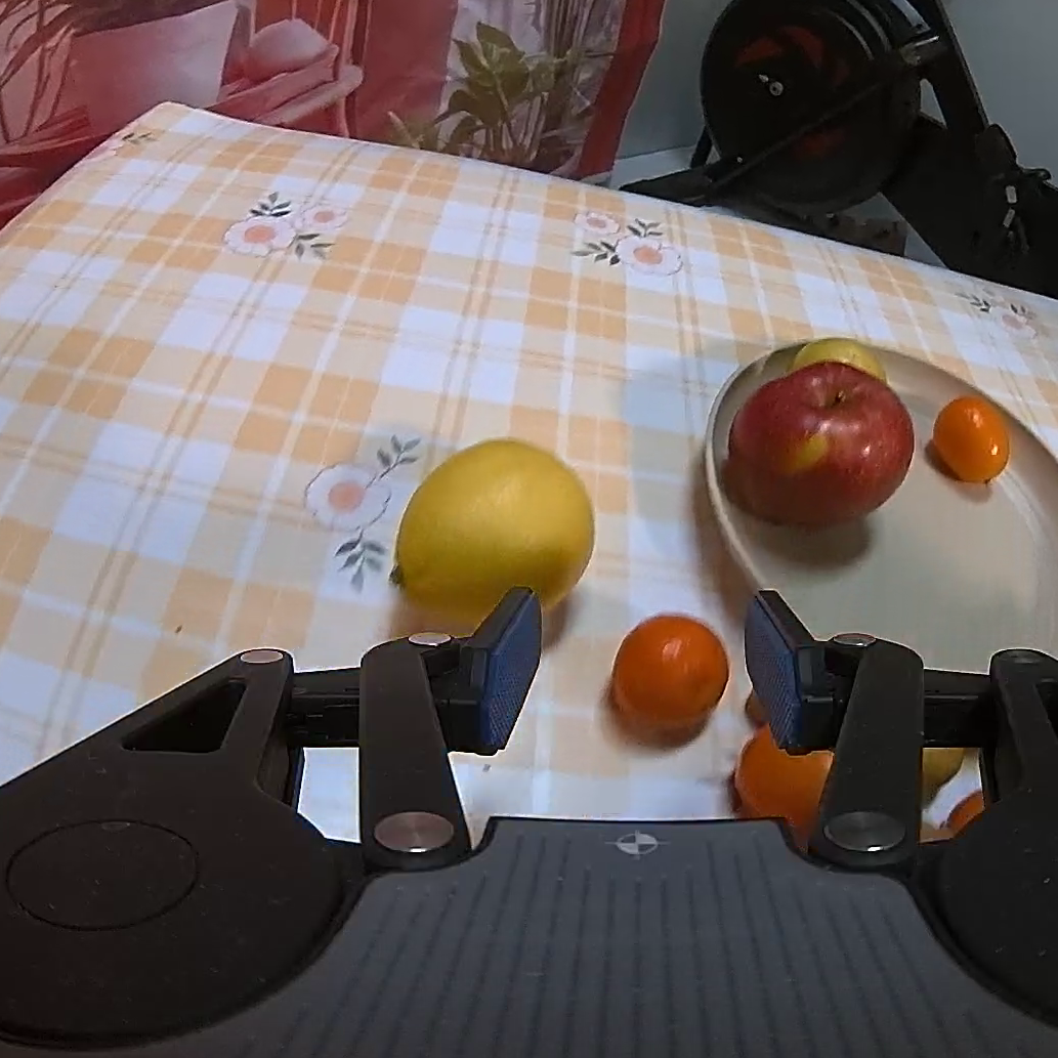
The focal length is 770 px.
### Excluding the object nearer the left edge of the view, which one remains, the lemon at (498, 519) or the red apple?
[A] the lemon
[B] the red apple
B

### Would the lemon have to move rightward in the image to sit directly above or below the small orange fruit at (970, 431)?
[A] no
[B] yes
B

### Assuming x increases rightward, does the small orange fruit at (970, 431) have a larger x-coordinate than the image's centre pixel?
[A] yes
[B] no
A

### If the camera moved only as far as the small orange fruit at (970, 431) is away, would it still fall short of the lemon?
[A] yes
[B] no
B

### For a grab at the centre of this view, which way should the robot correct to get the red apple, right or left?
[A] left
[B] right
B

